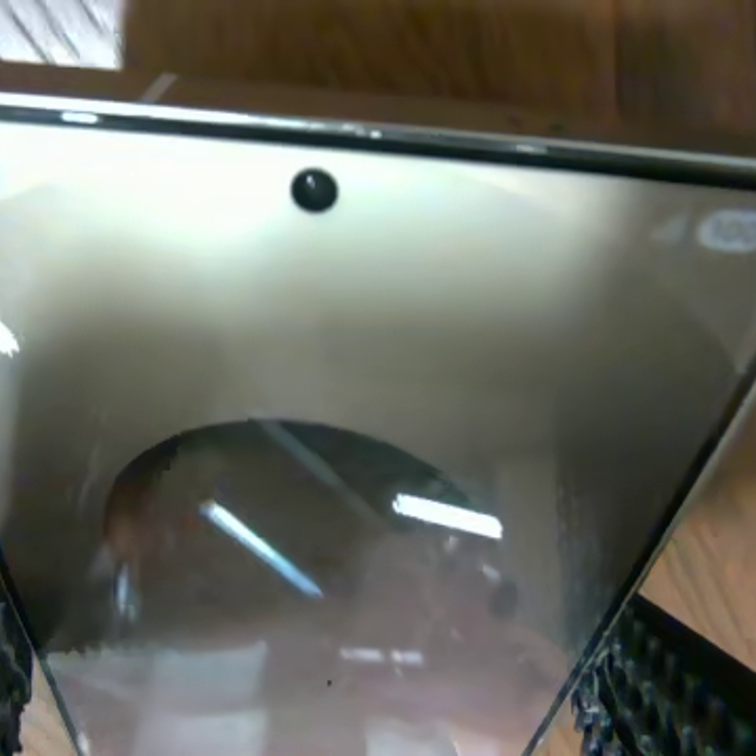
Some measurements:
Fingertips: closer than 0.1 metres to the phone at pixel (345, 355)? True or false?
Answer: True.
